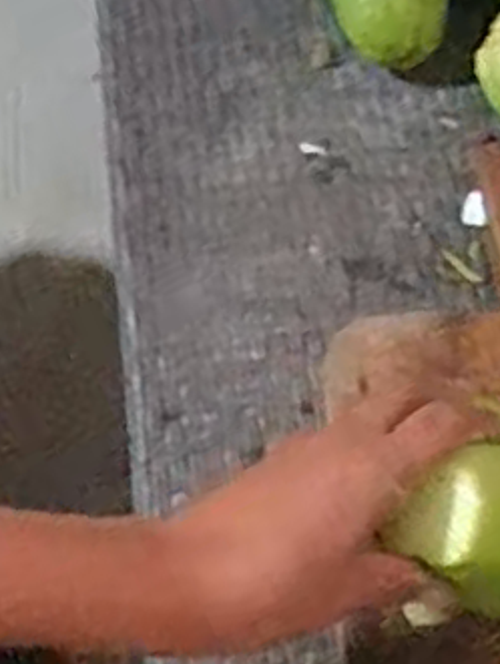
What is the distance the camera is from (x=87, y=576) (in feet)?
1.37

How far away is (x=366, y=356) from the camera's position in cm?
63.1

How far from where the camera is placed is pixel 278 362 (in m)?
0.65

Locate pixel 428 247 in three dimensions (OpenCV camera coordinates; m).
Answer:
(0.100, -0.048, 0.668)

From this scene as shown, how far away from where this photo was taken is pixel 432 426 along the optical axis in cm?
47.4

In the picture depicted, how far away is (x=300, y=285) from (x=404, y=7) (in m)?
0.17

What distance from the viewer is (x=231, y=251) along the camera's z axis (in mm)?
670

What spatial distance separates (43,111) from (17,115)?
0.04 m

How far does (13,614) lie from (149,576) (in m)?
0.05

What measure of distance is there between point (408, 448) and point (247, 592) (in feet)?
0.28

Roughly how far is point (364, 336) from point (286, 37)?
0.642 ft

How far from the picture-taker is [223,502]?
0.45 m

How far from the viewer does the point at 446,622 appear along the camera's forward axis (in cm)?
59.2

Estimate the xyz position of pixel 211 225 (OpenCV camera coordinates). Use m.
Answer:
(-0.022, -0.061, 0.675)

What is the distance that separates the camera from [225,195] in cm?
67.9

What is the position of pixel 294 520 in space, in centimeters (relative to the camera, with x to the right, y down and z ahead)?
(1.6, 6.7, 43.9)

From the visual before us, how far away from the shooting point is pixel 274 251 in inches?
26.33
